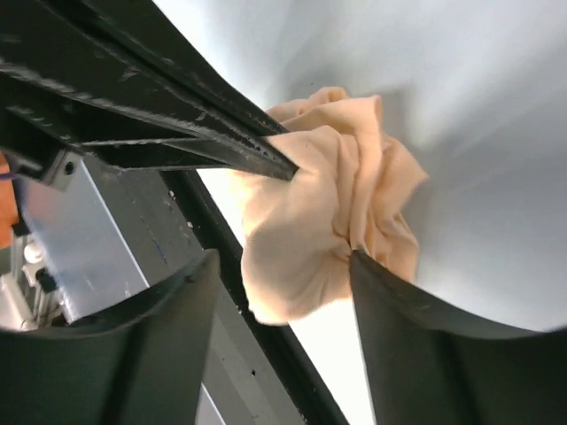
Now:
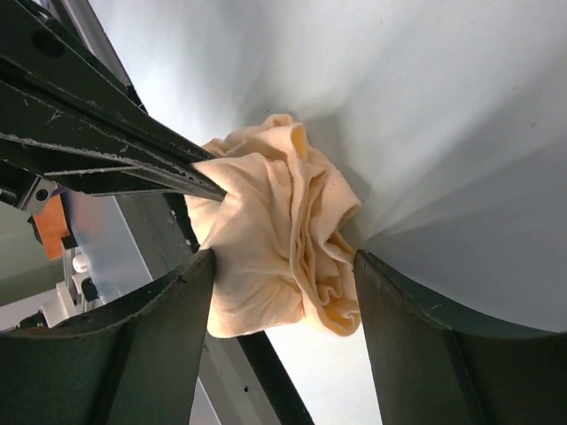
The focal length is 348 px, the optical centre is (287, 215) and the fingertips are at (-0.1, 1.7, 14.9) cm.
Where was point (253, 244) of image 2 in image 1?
[320, 222]
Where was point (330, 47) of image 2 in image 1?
[398, 19]
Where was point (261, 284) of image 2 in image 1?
[320, 264]
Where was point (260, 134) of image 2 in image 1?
[322, 106]
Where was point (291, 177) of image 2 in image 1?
[360, 151]
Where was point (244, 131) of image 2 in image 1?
[295, 104]
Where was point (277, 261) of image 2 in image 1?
[336, 239]
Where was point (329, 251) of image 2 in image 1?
[394, 226]
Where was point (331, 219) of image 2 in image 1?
[398, 194]
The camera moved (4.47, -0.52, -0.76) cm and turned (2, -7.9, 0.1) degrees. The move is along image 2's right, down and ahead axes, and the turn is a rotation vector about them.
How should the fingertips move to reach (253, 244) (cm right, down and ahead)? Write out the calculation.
Same point in image 1: (320, 222)
Lens distortion: small
With the camera's turn undone = (320, 222) rotated by (-2, 7.9, -0.1) degrees = (369, 234)
Shift in x = 369 − 253 = 116 px
Pixels from centre = 369 − 287 = 82 px
Depth = (focal length × move right − pixels from centre × move ahead) ÷ shift = (348 × 4.47 − 82 × (-0.76)) ÷ 116 = (1555.56 − (-62.32)) ÷ 116 = 1617.88 ÷ 116 = 13.9 cm
Right of the camera = (x − centre x) × depth ÷ focal length = (253 − 287) × 13.9 ÷ 348 = -1.4 cm
Down from the camera = (y − centre y) × depth ÷ focal length = (244 − 215) × 13.9 ÷ 348 = 1.2 cm
Offset = (right, down, depth) − fingertips = (-1.4, 1.2, 13.9) − (-0.1, 1.7, 14.9) = (-1.3, -0.5, -1.0) cm
Would the fingertips close on that exact spot? maybe
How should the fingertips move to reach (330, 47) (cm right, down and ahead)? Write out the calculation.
Same point in image 1: (398, 19)
Lens distortion: small
With the camera's turn undone = (398, 19) rotated by (-2, 7.9, -0.1) degrees = (451, 24)
Shift in x = 451 − 330 = 121 px
Pixels from centre = 451 − 287 = 164 px
Depth = (focal length × move right − pixels from centre × move ahead) ÷ shift = (348 × 4.47 − 164 × (-0.76)) ÷ 121 = (1555.56 − (-124.64)) ÷ 121 = 1680.2 ÷ 121 = 13.9 cm
Right of the camera = (x − centre x) × depth ÷ focal length = (330 − 287) × 13.9 ÷ 348 = 1.7 cm
Down from the camera = (y − centre y) × depth ÷ focal length = (47 − 215) × 13.9 ÷ 348 = -6.7 cm
Offset = (right, down, depth) − fingertips = (1.7, -6.7, 13.9) − (-0.1, 1.7, 14.9) = (1.8, -8.4, -1.0) cm
Would the fingertips close on that exact spot? no
